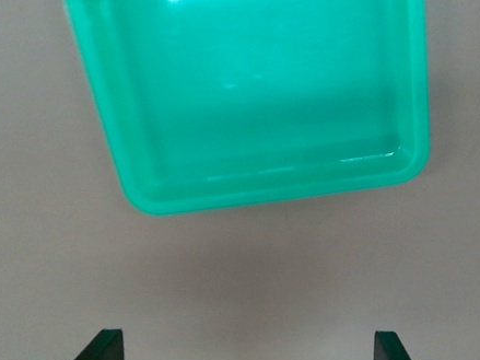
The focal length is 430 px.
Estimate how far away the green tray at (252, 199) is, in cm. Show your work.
Actual size ≈ 32.9 cm
Opposite edges: (90, 84), (425, 39)
Apparent size = √((425 - 90)² + (84 - 39)²) = 338 px
Depth = focal length · actual size / apparent size = 430 · 32.9 / 338 = 41.9 cm
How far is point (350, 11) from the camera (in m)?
0.411
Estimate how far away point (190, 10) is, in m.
0.415
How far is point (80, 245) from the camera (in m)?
0.523
